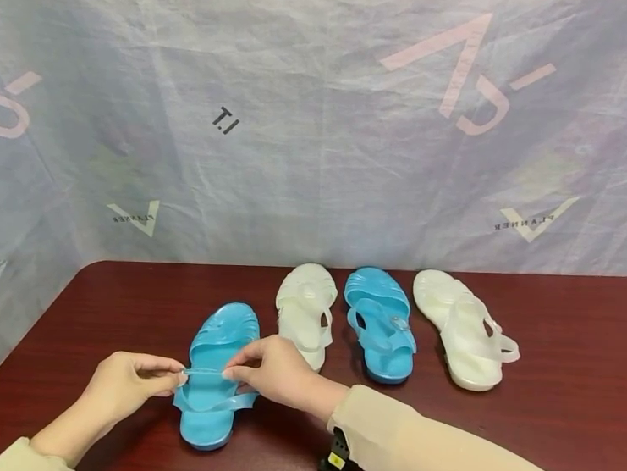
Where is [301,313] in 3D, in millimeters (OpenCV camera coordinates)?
(-17, 125, 574)

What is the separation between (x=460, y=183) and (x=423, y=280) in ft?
0.588

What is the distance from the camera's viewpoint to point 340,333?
58.7 centimetres

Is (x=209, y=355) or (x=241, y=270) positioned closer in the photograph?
(x=209, y=355)

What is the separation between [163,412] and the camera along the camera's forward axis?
467 mm

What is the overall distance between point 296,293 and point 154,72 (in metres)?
0.384

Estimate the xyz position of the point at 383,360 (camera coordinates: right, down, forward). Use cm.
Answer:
(8.9, 17.8, 52.0)

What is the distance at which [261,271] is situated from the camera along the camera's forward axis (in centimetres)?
74.3

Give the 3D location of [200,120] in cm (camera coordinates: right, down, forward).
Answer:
(-14.5, -16.4, 50.7)

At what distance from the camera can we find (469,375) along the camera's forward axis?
0.513m

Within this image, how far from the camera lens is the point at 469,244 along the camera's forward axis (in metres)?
0.686

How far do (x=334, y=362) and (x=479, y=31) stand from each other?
0.465 m

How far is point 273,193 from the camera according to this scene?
584mm

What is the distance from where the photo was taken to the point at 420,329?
1.966 ft

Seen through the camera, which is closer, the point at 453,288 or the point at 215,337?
the point at 215,337

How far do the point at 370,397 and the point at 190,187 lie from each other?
40.2 centimetres

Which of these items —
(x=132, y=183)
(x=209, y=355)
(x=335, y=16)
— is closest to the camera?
(x=335, y=16)

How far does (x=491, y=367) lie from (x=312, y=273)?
29.1 cm

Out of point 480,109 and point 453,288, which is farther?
point 453,288

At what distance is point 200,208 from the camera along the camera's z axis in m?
0.620

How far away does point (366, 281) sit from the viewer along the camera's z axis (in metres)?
0.647

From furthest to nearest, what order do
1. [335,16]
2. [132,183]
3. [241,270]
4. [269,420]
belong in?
[241,270]
[132,183]
[269,420]
[335,16]

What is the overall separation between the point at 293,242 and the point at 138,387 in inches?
13.65
